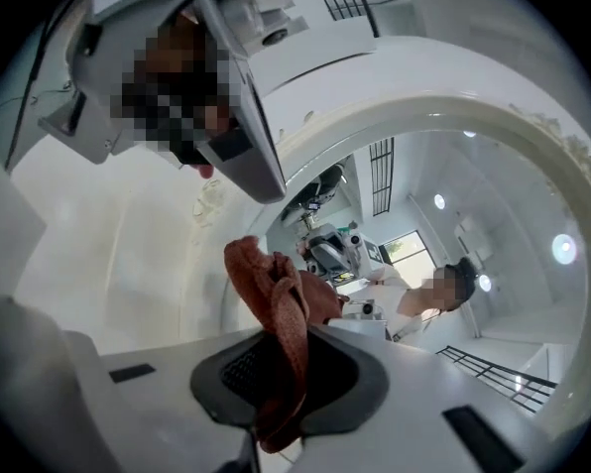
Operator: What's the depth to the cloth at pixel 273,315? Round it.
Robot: About 8 cm.
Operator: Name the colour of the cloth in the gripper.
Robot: The cloth is reddish-brown.
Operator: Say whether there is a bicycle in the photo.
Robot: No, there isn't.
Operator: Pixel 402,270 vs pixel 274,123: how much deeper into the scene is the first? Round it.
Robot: About 485 cm.
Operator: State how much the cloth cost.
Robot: Can't tell from the photo.
